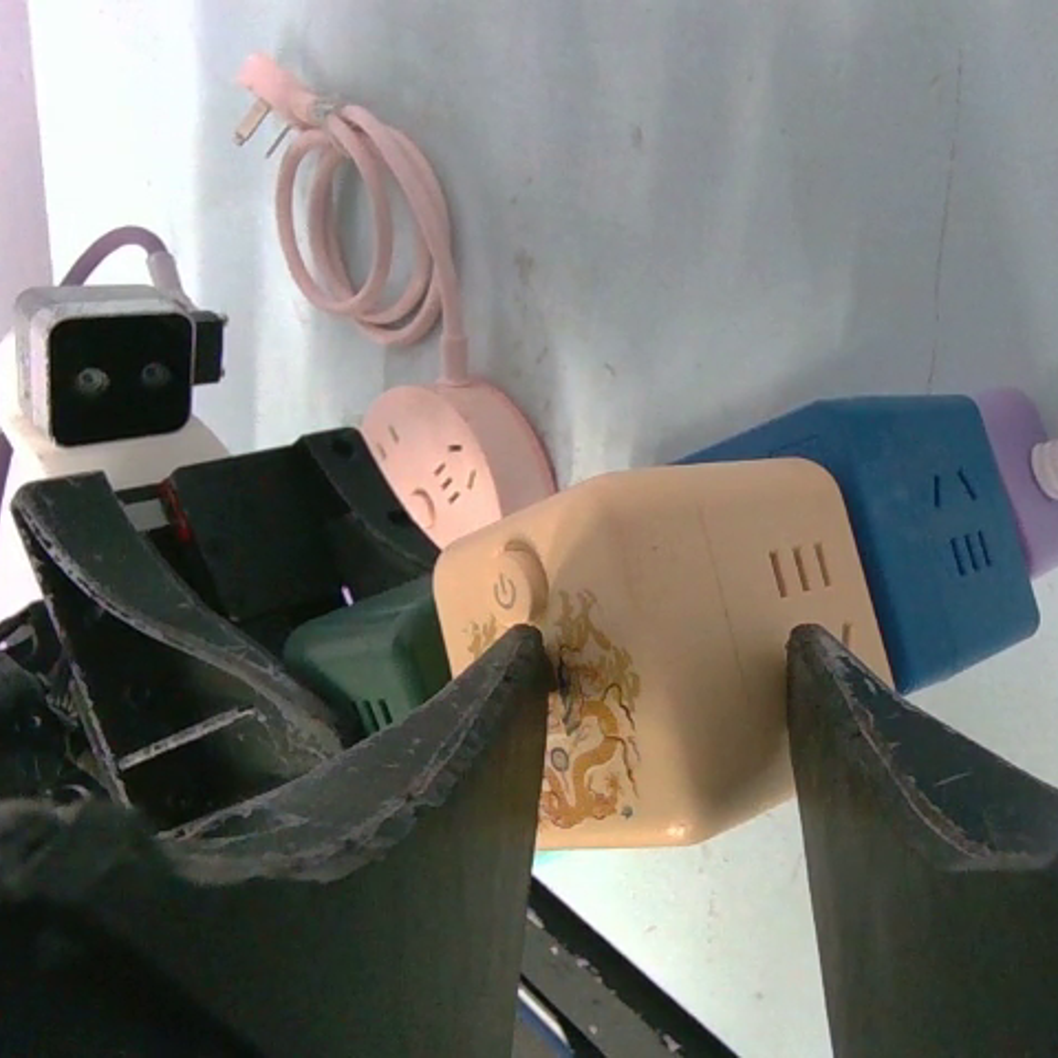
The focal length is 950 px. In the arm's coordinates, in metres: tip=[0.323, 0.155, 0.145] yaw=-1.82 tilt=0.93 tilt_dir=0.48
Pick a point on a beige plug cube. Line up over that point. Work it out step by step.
Beige plug cube: at (666, 567)
Spot straight below the gripper: (666, 644)
Error right in the picture ≈ 0.003 m
Error up in the picture ≈ 0.014 m
Picture right, in the arm's axes = (cos(yaw), sin(yaw)) = (cos(-1.82), sin(-1.82)) = (-0.247, -0.969)
Picture up, in the arm's axes = (-sin(yaw), cos(yaw)) = (0.969, -0.247)
Move = error right × picture right + error up × picture up = 0.003 × (-0.247, -0.969) + 0.014 × (0.969, -0.247) = (0.013, -0.006) m
New position = tip + move = (0.323, 0.155) + (0.013, -0.006) = (0.336, 0.149) m
Distance to move = √(0.013² + (-0.006)²) = 0.014 m
Lined up already (within 0.02 m)? 0.014 < 0.02, so yes
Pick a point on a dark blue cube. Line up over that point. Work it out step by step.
Dark blue cube: at (900, 446)
Spot straight below the gripper: (666, 644)
Error right in the picture ≈ 0.000 m
Error up in the picture ≈ 0.023 m
Picture right, in the arm's axes = (cos(yaw), sin(yaw)) = (cos(-1.82), sin(-1.82)) = (-0.247, -0.969)
Picture up, in the arm's axes = (-sin(yaw), cos(yaw)) = (0.969, -0.247)
Move = error right × picture right + error up × picture up = 0.000 × (-0.247, -0.969) + 0.023 × (0.969, -0.247) = (0.022, -0.006) m
New position = tip + move = (0.323, 0.155) + (0.022, -0.006) = (0.345, 0.149) m
Distance to move = √(0.022² + (-0.006)²) = 0.023 m
Lined up already (within 0.02 m)? 0.023 ≥ 0.02, so no
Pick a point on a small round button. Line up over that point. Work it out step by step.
Small round button: at (516, 589)
Spot straight below the gripper: (666, 644)
Error right in the picture ≈ -0.021 m
Error up in the picture ≈ 0.008 m
Picture right, in the arm's axes = (cos(yaw), sin(yaw)) = (cos(-1.82), sin(-1.82)) = (-0.247, -0.969)
Picture up, in the arm's axes = (-sin(yaw), cos(yaw)) = (0.969, -0.247)
Move = error right × picture right + error up × picture up = -0.021 × (-0.247, -0.969) + 0.008 × (0.969, -0.247) = (0.013, 0.018) m
New position = tip + move = (0.323, 0.155) + (0.013, 0.018) = (0.336, 0.173) m
Distance to move = √(0.013² + 0.018²) = 0.022 m
Lined up already (within 0.02 m)? 0.022 ≥ 0.02, so no
